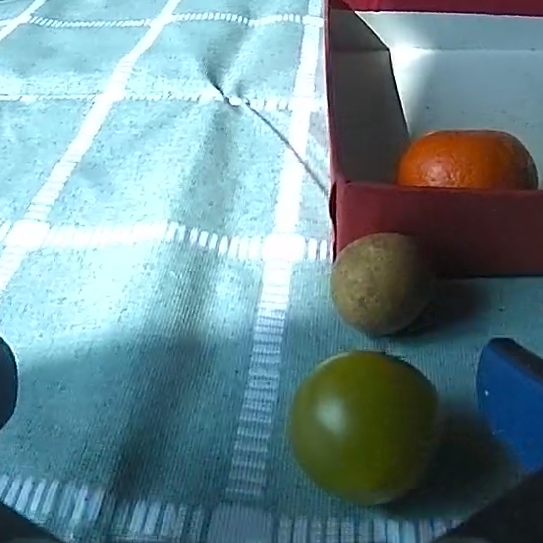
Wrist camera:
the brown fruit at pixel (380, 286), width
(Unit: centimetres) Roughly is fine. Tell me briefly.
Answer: Maybe 3 cm.
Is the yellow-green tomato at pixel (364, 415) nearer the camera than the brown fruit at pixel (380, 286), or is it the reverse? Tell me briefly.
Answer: The yellow-green tomato is the nearer one.
